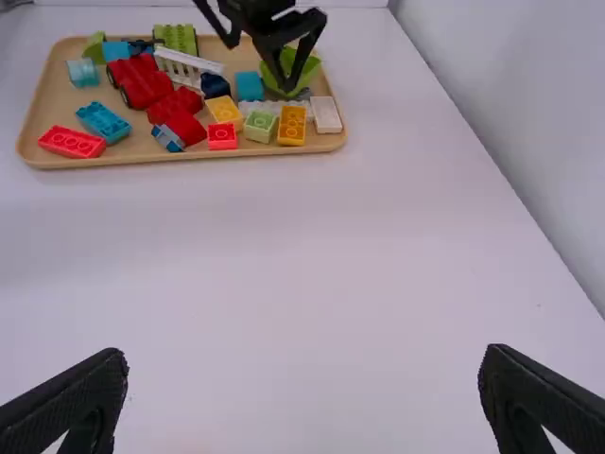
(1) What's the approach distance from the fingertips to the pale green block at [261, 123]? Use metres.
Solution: 0.396 metres
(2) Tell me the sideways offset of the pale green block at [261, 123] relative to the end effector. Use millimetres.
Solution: left 54 millimetres
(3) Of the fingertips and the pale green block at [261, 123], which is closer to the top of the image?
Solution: the pale green block at [261, 123]
